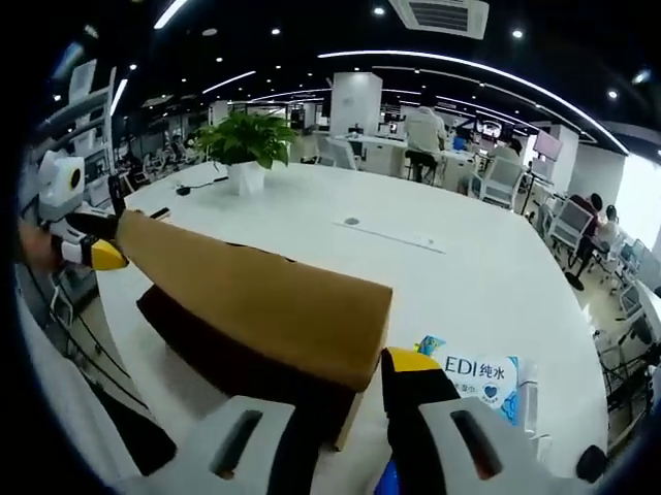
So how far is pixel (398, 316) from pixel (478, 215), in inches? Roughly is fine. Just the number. 25
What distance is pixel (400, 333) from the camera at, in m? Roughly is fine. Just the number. 0.29
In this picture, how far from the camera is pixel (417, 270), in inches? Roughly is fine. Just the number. 16
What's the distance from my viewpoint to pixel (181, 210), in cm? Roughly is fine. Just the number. 61
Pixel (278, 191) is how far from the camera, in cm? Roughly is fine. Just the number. 77
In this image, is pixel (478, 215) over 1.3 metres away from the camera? No.
